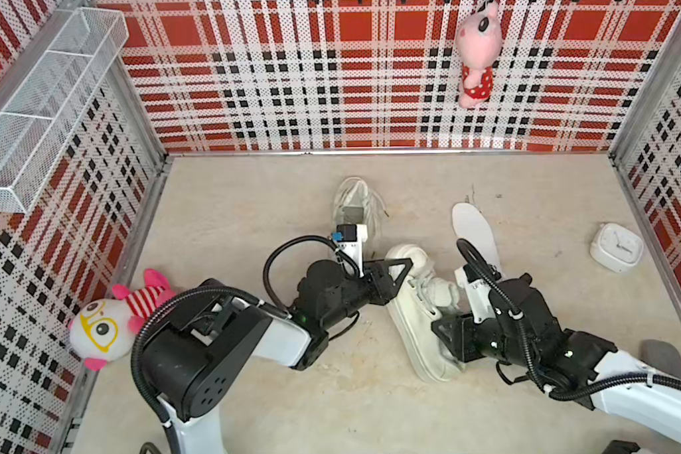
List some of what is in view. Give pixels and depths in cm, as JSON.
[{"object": "white wire mesh basket", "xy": [5, 168], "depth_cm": 69.9}, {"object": "pink hanging plush toy", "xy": [477, 38], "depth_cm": 91.4}]
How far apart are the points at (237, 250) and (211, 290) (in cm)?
52.1
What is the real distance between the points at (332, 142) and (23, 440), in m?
0.869
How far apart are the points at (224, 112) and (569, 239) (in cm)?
85.8
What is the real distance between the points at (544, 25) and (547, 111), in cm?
25.0
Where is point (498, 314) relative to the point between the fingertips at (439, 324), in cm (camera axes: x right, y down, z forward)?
5.2, -5.9, -18.1
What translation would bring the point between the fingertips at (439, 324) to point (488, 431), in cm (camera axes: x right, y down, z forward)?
8.3, 18.1, 0.0
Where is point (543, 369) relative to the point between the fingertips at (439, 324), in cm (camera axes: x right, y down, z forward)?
10.0, 0.2, -21.3
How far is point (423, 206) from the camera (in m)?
1.144
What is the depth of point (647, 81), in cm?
110.1
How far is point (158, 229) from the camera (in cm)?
110.3
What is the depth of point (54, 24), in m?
0.843
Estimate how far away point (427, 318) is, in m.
0.839
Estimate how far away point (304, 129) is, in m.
1.254
